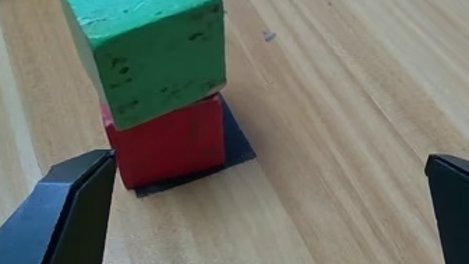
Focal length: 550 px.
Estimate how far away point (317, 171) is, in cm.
21.2
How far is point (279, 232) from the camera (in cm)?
19.7
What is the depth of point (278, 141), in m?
0.222
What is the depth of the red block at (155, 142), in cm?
19.8
